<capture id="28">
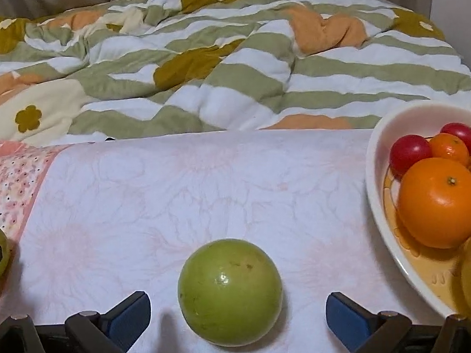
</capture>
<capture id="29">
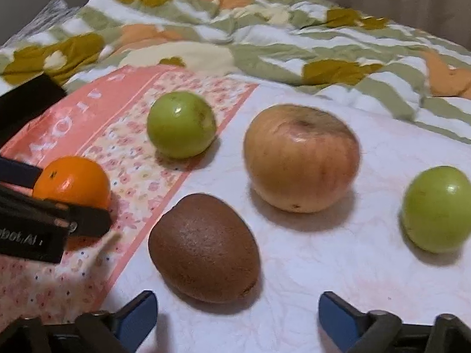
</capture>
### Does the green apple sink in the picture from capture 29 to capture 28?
Yes

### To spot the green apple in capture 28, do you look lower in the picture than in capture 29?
Yes

